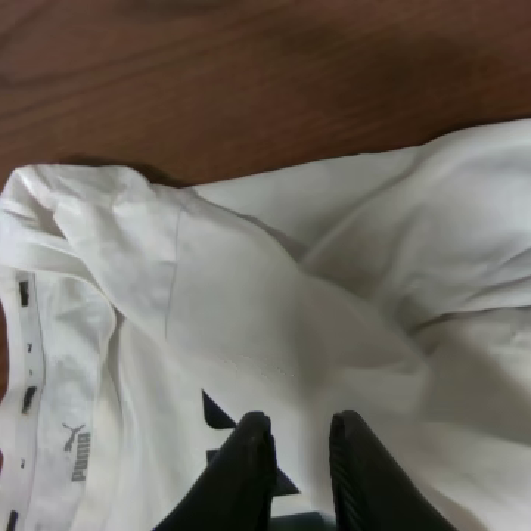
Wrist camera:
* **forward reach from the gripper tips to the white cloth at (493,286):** 10.5 centimeters.
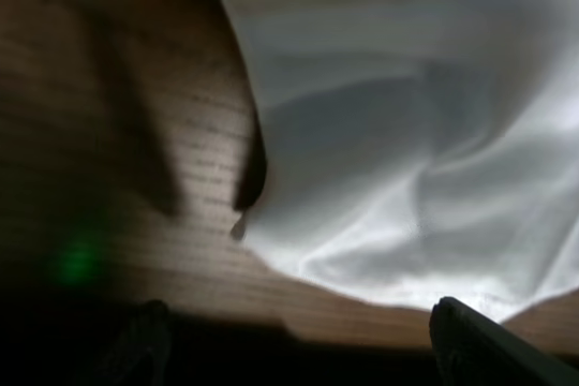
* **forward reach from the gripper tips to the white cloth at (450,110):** 2.6 centimeters.
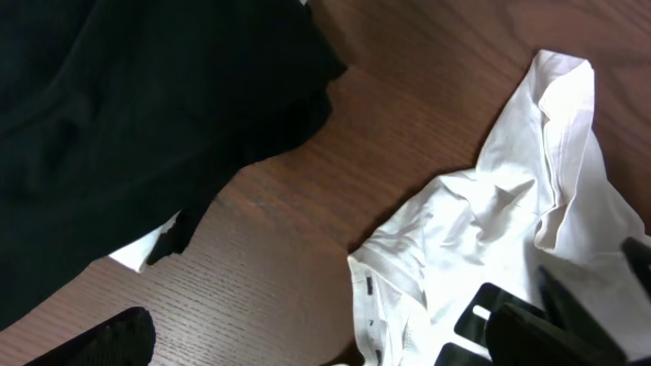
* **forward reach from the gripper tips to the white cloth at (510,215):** 18.3 centimeters.
